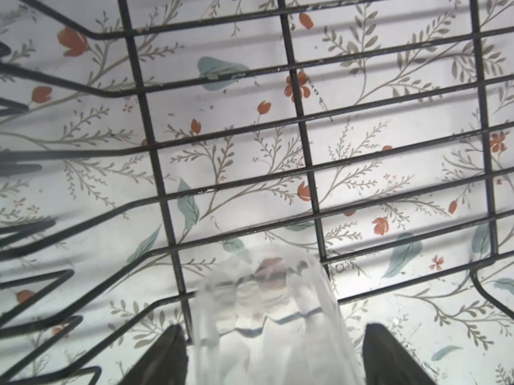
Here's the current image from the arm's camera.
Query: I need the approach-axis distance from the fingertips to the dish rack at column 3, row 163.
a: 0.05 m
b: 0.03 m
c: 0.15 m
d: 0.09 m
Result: d
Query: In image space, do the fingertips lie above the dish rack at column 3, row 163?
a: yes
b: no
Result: b
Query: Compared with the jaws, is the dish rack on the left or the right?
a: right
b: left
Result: b
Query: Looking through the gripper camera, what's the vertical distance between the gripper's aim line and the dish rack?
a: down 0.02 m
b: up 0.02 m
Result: b
